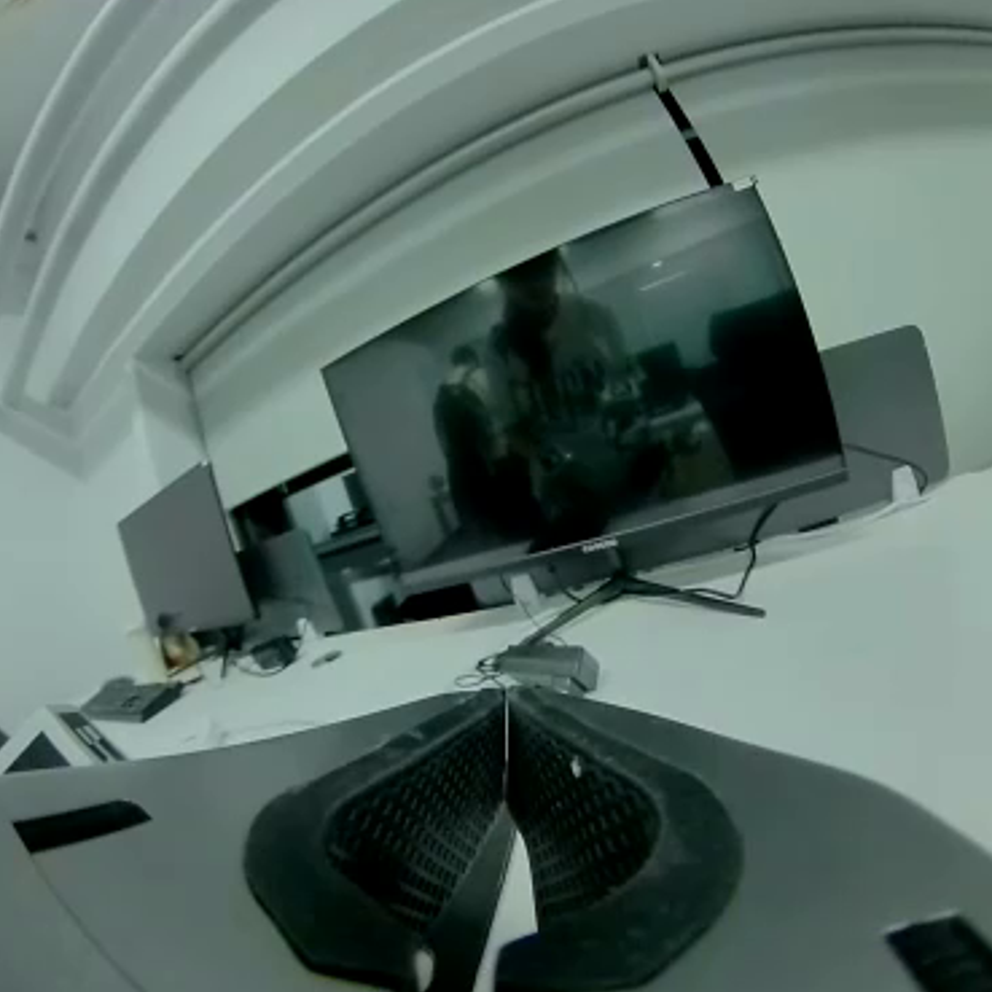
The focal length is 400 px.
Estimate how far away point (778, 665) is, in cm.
29.6
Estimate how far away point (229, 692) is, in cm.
65.0
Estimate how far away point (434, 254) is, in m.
0.881
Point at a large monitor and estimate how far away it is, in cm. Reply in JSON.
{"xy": [633, 380], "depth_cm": 42.5}
